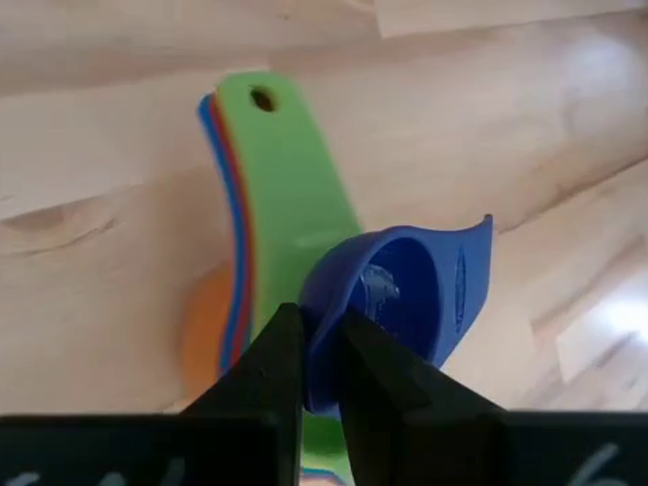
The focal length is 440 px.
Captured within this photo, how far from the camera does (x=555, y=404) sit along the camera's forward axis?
35.4 centimetres

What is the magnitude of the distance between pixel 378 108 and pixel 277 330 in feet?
0.642

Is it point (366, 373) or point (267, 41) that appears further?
point (267, 41)

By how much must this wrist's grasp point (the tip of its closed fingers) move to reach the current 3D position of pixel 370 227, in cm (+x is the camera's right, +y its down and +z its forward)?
(2.6, -2.8, 13.9)

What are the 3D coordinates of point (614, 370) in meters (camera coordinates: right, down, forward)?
(0.254, 0.112, 0.410)

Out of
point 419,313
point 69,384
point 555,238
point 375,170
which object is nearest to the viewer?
point 419,313

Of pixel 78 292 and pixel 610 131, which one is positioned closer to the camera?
pixel 78 292

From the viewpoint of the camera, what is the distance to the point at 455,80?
29.4 centimetres

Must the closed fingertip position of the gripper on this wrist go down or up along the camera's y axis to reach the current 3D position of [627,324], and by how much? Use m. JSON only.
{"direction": "down", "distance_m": 0.055}

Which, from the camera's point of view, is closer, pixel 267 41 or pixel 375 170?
pixel 267 41

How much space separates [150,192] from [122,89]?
4.3cm

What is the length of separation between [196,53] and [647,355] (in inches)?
19.06

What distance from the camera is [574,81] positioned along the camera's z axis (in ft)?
1.249

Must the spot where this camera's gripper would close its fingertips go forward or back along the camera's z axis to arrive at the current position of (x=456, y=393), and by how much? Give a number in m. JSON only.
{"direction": "back", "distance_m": 0.044}

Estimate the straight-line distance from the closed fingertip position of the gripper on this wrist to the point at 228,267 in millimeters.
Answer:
97

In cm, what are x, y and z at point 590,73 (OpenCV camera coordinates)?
(22.6, -14.5, 39.7)

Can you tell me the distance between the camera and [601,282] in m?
0.399

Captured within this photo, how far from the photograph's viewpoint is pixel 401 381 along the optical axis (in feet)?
0.226

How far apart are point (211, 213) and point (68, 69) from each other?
0.263ft

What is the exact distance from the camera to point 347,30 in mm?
242

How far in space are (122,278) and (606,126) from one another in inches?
16.75

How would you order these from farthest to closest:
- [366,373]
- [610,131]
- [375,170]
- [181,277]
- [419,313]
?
[610,131] > [375,170] > [181,277] > [419,313] > [366,373]

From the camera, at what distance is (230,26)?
0.658ft

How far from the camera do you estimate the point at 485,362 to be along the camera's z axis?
30.5 cm

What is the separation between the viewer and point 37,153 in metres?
0.153

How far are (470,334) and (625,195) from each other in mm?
246

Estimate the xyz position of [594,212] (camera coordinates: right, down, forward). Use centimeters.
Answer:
(22.8, -2.6, 39.4)
